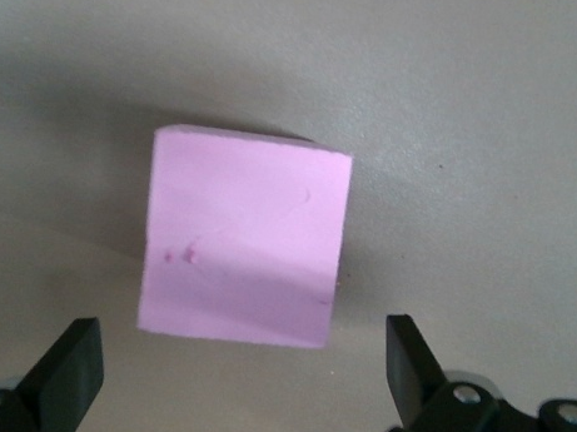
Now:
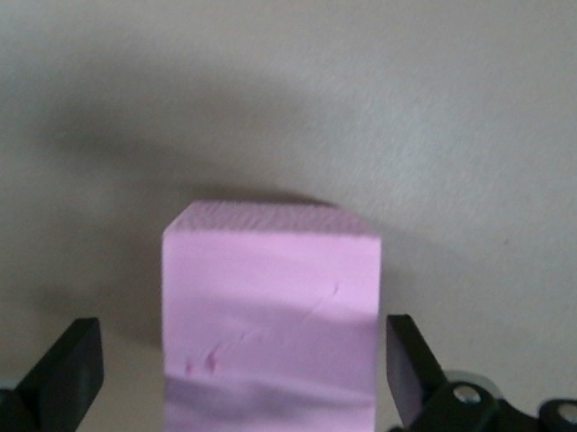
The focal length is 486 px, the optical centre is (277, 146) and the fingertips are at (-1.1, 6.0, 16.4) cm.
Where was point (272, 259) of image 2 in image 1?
[253, 163]
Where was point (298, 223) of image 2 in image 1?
[279, 140]
